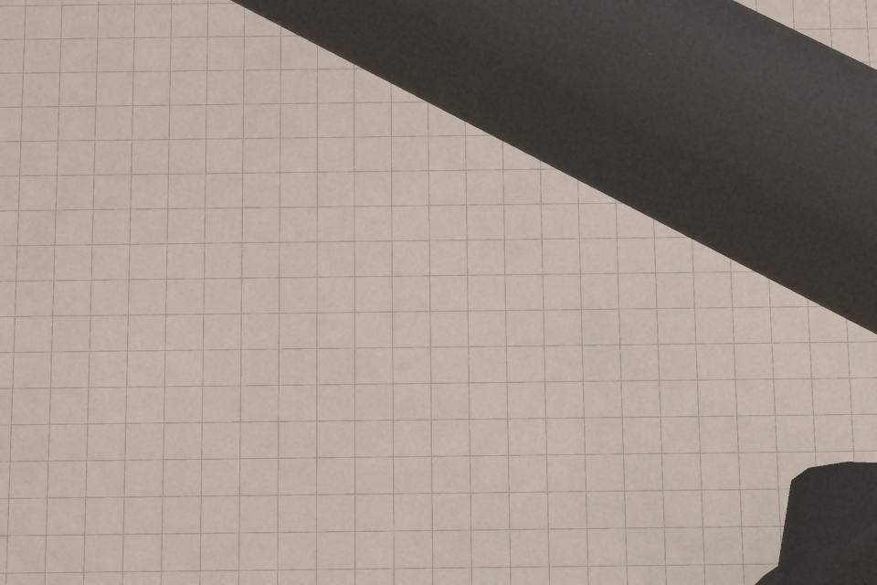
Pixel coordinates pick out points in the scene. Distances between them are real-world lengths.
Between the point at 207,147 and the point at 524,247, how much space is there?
0.356ft

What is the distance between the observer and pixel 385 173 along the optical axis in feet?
3.540

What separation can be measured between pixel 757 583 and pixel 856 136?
31.8 centimetres

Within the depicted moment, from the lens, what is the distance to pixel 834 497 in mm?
906

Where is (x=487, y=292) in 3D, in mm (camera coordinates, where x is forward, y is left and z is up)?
(1065, -16, 0)

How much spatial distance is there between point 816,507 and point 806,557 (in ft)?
0.046

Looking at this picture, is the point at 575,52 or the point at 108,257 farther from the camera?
the point at 108,257

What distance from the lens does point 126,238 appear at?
1.072 metres

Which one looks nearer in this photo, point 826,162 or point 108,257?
point 826,162

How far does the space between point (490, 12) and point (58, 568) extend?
1.177ft

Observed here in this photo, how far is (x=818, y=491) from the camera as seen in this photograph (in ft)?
2.993

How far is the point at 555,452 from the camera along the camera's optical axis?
1.047 metres

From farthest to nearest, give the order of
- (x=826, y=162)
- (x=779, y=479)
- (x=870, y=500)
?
1. (x=779, y=479)
2. (x=870, y=500)
3. (x=826, y=162)

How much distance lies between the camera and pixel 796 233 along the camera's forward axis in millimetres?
710

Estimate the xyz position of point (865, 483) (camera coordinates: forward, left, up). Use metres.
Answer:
(0.903, -0.116, -0.052)

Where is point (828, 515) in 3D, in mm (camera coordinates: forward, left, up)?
(906, -106, -61)

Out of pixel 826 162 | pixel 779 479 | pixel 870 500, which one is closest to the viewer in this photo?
pixel 826 162

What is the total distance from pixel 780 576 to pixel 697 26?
241 millimetres

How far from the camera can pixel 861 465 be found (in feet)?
2.969

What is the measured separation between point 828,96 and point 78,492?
400 millimetres

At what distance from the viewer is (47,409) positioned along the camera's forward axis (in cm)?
105.3

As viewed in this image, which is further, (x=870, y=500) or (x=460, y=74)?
(x=870, y=500)

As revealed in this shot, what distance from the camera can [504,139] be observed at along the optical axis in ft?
2.480
